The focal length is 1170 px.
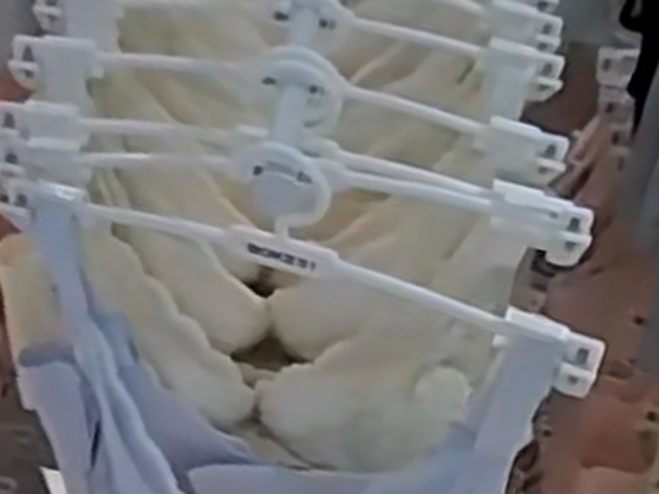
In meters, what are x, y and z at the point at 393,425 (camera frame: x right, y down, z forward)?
(0.033, 0.092, 0.602)

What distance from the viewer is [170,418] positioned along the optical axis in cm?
58.9

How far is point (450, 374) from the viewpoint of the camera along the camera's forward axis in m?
0.605

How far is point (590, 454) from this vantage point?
0.930 metres

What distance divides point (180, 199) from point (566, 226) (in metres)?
0.197

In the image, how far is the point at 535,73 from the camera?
60.8cm

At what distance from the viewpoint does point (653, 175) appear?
77.5cm

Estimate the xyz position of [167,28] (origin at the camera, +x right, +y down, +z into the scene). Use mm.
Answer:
(-93, -125, 676)

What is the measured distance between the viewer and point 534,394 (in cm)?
48.0

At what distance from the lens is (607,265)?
1.085 m

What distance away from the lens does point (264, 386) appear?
61.3cm

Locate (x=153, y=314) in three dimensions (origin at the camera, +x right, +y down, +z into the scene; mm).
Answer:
(-88, 34, 584)

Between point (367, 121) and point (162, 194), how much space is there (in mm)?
148

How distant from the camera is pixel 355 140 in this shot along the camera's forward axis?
0.691 metres

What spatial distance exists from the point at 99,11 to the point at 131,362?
0.592ft

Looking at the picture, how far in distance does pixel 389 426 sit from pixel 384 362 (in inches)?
1.60
